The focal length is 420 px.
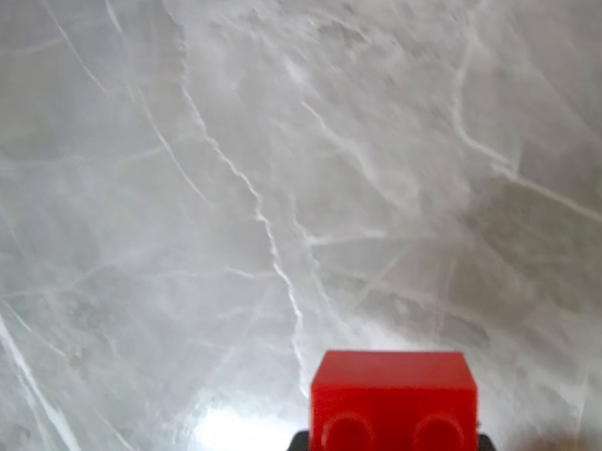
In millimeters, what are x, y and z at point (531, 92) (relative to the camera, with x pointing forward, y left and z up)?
(134, -81, 44)

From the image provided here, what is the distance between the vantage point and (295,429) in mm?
162

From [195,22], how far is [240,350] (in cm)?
11.7

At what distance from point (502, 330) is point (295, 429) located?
8.3cm

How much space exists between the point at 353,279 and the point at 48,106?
0.14 m

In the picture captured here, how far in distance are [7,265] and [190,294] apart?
0.253ft

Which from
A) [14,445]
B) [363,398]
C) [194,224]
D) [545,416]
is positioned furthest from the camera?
[14,445]

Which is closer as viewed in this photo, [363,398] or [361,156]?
[363,398]

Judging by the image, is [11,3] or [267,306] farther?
[11,3]

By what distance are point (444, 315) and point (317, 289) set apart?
47 mm

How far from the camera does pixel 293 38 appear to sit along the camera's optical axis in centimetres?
16.1

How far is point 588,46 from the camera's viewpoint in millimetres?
128

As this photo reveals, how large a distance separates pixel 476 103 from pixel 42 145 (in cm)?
16.9

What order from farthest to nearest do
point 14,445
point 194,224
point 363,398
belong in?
point 14,445
point 194,224
point 363,398

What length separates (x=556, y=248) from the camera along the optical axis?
0.13 meters

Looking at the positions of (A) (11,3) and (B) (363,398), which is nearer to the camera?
(B) (363,398)

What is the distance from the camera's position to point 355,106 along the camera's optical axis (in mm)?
154

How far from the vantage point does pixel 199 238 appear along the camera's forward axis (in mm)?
173

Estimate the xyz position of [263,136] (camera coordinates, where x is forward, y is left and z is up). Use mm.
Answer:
(165, 12, 31)

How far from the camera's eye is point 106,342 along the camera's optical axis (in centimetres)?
18.5

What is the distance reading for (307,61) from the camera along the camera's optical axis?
0.16 meters

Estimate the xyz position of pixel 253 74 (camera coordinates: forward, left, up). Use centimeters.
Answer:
(16.6, 1.6, 5.3)

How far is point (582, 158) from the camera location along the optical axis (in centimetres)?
12.9
